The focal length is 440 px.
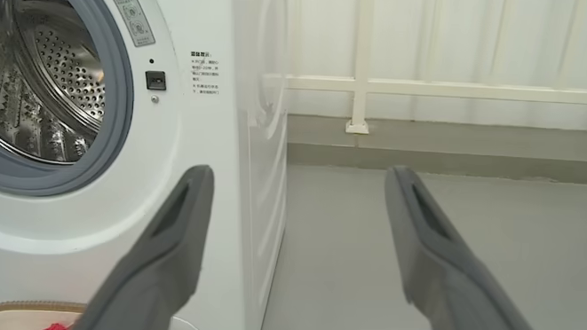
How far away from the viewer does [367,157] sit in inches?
54.45

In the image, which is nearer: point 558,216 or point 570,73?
point 558,216

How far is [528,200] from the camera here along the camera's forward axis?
123.6 cm

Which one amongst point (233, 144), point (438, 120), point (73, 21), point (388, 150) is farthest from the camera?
point (438, 120)

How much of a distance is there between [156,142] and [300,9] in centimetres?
103.4

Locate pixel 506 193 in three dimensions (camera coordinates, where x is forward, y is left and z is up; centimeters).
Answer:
(127.2, -61.1, -8.2)

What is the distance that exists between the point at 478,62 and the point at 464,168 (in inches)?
15.18

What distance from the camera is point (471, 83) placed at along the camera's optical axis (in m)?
1.498

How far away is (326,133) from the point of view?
146.2cm

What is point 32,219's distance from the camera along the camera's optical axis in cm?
61.2

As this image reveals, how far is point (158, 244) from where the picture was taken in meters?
0.084

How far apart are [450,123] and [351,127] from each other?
394 mm

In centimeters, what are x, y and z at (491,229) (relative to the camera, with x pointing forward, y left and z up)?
(110.9, -49.2, -16.1)

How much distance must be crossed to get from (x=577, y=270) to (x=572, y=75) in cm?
78.8

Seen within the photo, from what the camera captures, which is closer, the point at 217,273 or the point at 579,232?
the point at 217,273

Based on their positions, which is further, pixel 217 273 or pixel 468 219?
pixel 468 219

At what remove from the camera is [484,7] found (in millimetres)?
1400

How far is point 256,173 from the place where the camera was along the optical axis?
24.13 inches

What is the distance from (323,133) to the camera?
4.794 feet

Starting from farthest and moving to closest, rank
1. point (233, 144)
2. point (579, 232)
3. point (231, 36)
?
point (579, 232) > point (233, 144) > point (231, 36)

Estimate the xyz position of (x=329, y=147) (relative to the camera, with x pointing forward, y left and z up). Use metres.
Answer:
(1.385, -0.107, 0.056)

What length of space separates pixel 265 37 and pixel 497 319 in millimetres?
592
